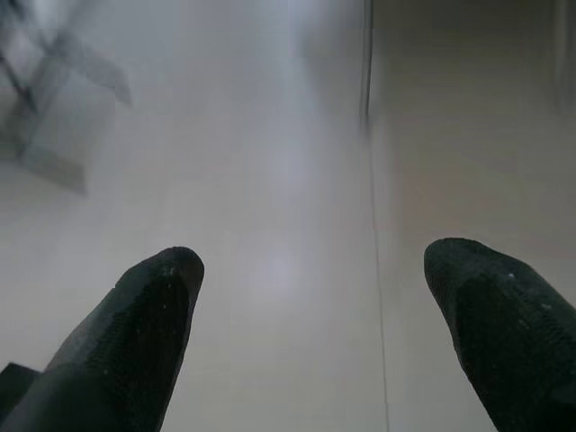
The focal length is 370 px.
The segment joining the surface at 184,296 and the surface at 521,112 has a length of 0.988 meters.
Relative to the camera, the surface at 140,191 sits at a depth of 0.896 meters.
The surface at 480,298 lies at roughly 0.074 meters from the camera.
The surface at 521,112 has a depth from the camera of 0.858 meters.
